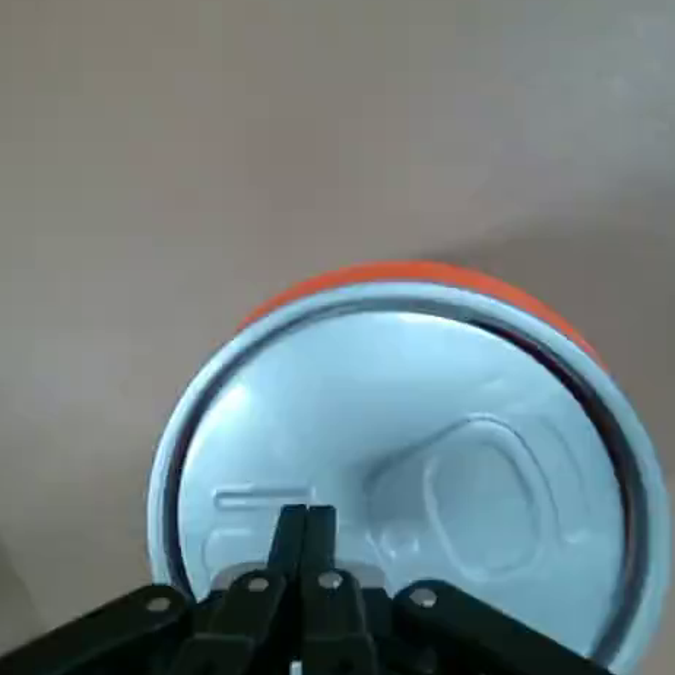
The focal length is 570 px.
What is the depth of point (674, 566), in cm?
36.3
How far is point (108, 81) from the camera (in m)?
0.385
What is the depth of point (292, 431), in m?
0.172
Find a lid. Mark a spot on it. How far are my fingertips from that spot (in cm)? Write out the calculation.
Where the fingertips would meet: at (309, 529), depth ≈ 15.6 cm
Lid: at (463, 468), depth ≈ 17.0 cm
Ahead = object depth - fingertip depth = 17.0 - 15.6 = 1.4 cm
Right of the fingertips ≈ 4.5 cm
Down from the fingertips ≈ -1.3 cm
Total distance = sqrt(ahead^2 + right^2 + down^2) = sqrt(1.4^2 + 4.5^2 + (-1.3)^2) = 4.9 cm
